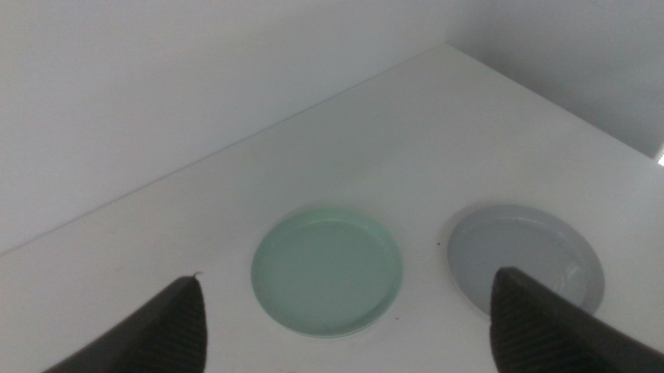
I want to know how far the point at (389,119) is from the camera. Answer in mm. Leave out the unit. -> 786
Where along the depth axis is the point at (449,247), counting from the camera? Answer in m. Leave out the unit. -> 0.603
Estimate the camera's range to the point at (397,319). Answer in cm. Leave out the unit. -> 54.4
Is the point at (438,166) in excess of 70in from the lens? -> No
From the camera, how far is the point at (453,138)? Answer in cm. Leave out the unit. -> 75.1
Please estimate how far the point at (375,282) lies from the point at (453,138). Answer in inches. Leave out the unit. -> 11.8
